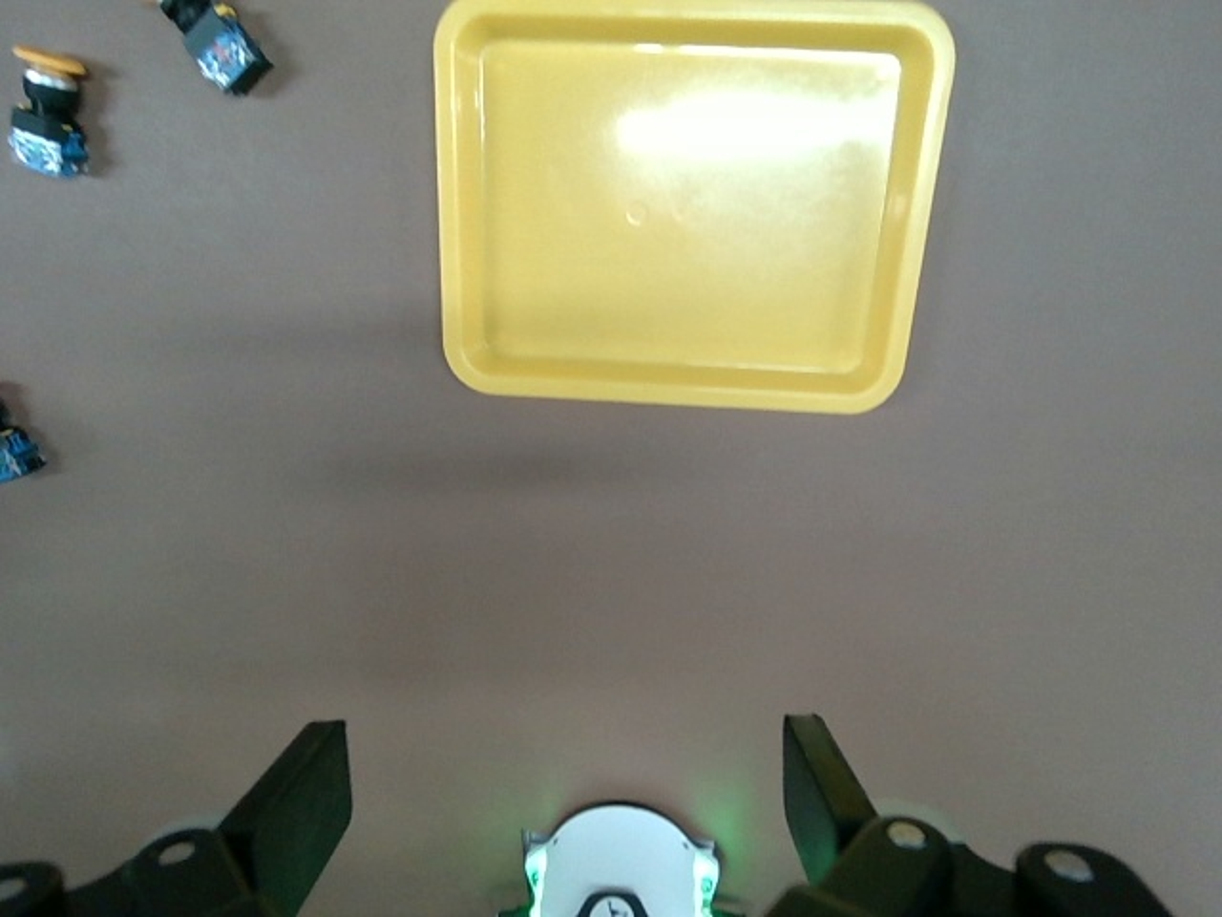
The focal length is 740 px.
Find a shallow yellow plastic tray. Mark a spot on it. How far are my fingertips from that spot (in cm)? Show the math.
Where the fingertips would meet: at (566, 730), depth ≈ 16.4 cm
Shallow yellow plastic tray: at (690, 182), depth ≈ 51.7 cm
Ahead = object depth − fingertip depth = 51.7 − 16.4 = 35.3 cm
Right of the fingertips ≈ 6.3 cm
Down from the fingertips ≈ -25.6 cm
Straight-line distance = √(ahead² + right² + down²) = √(35.3² + 6.3² + (-25.6)²) = 44.1 cm
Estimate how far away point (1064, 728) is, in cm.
63.9
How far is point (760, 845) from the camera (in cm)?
70.5
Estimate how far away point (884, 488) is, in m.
0.579
